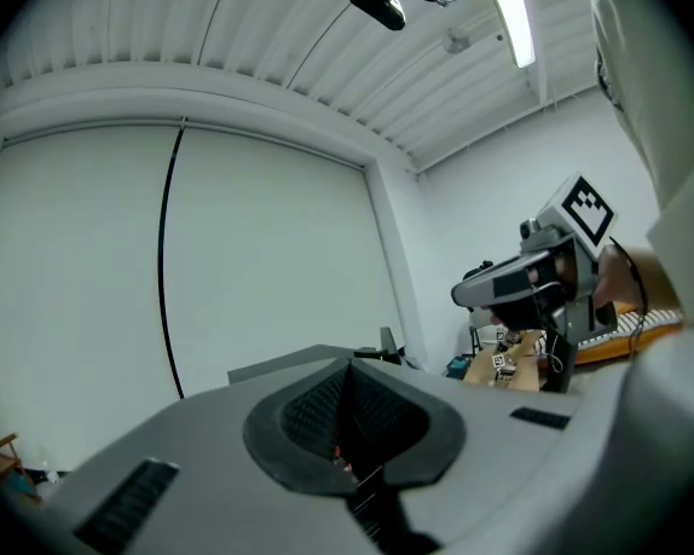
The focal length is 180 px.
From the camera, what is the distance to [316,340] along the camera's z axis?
120.2cm

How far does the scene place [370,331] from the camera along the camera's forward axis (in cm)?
151.9

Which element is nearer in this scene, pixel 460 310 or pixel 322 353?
pixel 322 353

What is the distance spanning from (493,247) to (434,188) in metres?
1.17

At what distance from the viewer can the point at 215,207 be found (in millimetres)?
940

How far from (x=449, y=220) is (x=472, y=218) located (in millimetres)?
313

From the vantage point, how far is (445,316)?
199.5 centimetres

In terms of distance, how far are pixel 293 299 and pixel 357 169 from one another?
1.61m

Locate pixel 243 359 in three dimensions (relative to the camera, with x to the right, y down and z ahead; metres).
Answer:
(-0.572, 0.463, 0.898)

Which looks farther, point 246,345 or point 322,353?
point 246,345

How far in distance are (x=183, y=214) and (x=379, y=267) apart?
159.3cm

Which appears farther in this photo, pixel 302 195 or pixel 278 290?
pixel 302 195

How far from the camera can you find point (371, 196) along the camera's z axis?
1899 mm

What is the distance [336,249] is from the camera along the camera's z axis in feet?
4.82

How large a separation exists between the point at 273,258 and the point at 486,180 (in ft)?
8.67

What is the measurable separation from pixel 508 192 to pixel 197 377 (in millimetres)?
3301

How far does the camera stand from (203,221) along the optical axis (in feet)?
2.90

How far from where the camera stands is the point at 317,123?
1.32m

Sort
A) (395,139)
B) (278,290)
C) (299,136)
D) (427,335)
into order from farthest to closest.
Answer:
1. (395,139)
2. (427,335)
3. (299,136)
4. (278,290)

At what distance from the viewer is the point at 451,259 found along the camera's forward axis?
2293 mm

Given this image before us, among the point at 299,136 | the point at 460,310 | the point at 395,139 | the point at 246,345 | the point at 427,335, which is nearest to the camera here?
the point at 246,345

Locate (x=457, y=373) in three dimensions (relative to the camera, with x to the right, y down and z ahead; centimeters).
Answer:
(110.4, 97.2, 156.8)

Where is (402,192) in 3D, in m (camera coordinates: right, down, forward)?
(0.651, -0.998, 1.978)
